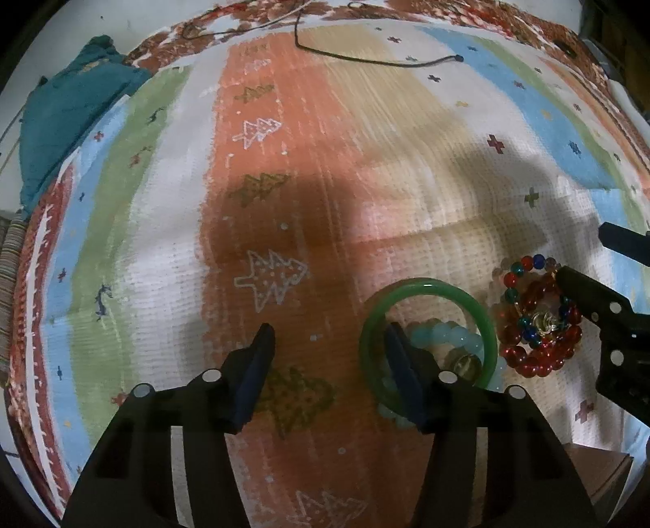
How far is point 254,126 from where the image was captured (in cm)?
18.0

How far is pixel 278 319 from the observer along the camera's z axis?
0.419 feet

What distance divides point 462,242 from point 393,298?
0.06 metres

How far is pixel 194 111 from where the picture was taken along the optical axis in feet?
0.66

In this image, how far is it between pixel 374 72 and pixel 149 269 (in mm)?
273

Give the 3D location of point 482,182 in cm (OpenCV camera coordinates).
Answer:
(10.8, -6.0, 14.4)

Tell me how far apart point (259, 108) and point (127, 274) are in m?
0.18

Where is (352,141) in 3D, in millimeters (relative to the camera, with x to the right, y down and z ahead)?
(17, -92, 165)

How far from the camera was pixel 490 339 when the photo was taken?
0.365 ft

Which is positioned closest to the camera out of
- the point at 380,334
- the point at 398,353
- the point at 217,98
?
the point at 398,353

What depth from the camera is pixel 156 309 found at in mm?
130

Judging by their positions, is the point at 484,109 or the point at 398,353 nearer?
the point at 398,353

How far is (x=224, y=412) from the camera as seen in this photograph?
0.06 m

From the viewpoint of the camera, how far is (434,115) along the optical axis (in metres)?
0.17

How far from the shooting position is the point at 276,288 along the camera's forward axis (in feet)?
0.44

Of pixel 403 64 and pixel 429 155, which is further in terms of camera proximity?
pixel 403 64

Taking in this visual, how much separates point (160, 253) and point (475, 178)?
0.731ft
